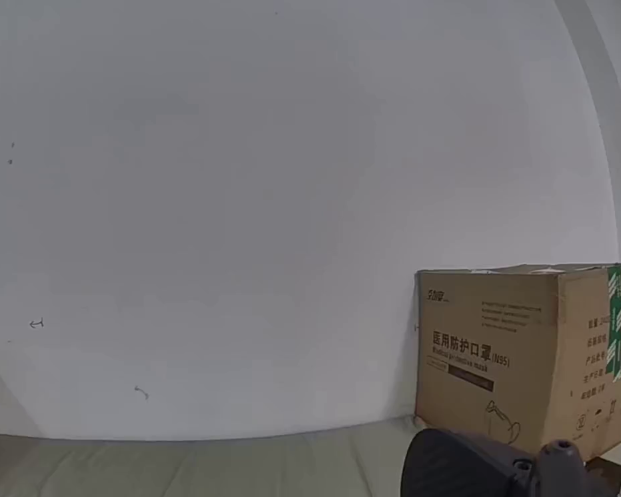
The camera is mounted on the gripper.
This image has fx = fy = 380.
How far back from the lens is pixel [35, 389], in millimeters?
Approximately 927 mm
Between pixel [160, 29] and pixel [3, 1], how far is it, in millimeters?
Approximately 710 mm
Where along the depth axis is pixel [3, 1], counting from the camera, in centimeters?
Approximately 93.7 cm
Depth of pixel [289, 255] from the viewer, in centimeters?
Approximately 118.6 cm
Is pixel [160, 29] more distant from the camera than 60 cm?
Yes
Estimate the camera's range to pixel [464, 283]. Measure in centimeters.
Approximately 107.3 cm
